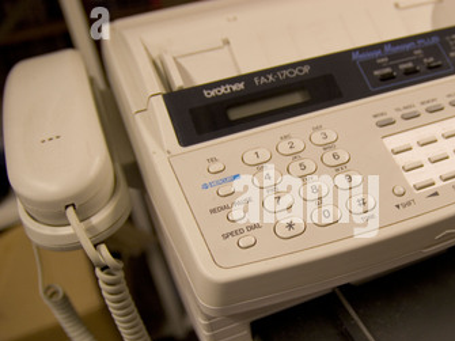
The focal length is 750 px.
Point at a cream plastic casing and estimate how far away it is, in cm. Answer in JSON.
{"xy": [56, 139], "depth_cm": 48.5}
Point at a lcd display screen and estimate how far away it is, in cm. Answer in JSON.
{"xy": [268, 103], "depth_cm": 49.2}
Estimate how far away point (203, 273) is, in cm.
42.2
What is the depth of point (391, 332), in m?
0.487
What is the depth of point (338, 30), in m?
0.530
